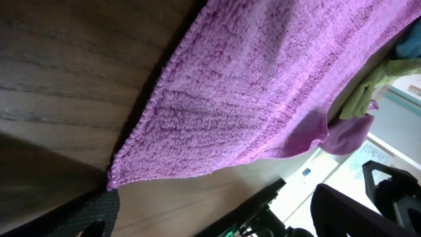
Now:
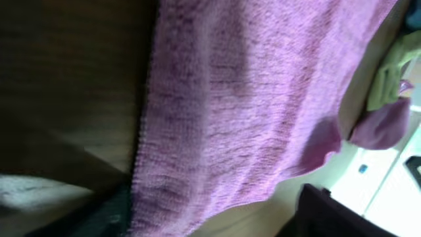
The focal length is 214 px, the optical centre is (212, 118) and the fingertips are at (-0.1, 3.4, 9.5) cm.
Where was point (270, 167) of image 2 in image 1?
[269, 137]
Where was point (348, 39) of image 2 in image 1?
[363, 45]
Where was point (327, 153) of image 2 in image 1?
[313, 140]
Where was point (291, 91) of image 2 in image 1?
[312, 72]
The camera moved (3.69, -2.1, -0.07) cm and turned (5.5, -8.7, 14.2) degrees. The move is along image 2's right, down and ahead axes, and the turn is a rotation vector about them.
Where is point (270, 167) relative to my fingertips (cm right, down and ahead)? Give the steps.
In image 1: (269, 137)
Lens distortion: small
With the camera's turn undone = (269, 137) rotated by (-5.5, 8.7, -14.2) degrees = (312, 140)
Parallax in x = 312 − 270 = 42 px
Pixels from centre = 312 − 212 = 100 px
Depth = (focal length × move right − pixels from centre × move ahead) / parallax = (214 × 3.69 − 100 × (-0.07)) / 42 = (789.66 − (-7)) / 42 = 796.66 / 42 = 19.0 cm
Right of the camera = (x − centre x) × depth / focal length = (270 − 212) × 19.0 / 214 = 5.1 cm
Down from the camera = (y − centre y) × depth / focal length = (167 − 118) × 19.0 / 214 = 4.4 cm
From the fingertips = (right, down, depth) − fingertips = (5.1, 4.4, 19.0) − (-0.1, 3.4, 9.5) = (5.2, 1.0, 9.5) cm
If I closed now, would that point be between the fingertips? no
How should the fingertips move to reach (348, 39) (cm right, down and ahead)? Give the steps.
In image 1: (363, 45)
Lens distortion: small
With the camera's turn undone = (363, 45) rotated by (-5.5, 8.7, -14.2) degrees = (387, 18)
Parallax in x = 387 − 348 = 39 px
Pixels from centre = 387 − 212 = 175 px
Depth = (focal length × move right − pixels from centre × move ahead) / parallax = (214 × 3.69 − 175 × (-0.07)) / 39 = (789.66 − (-12.25)) / 39 = 801.91 / 39 = 20.6 cm
Right of the camera ≈ 13.3 cm
Down from the camera ≈ -7.7 cm
From the fingertips = (right, down, depth) − fingertips = (13.3, -7.7, 20.6) − (-0.1, 3.4, 9.5) = (13.4, -11.1, 11.1) cm
If I closed now, would that point be between the fingertips? no
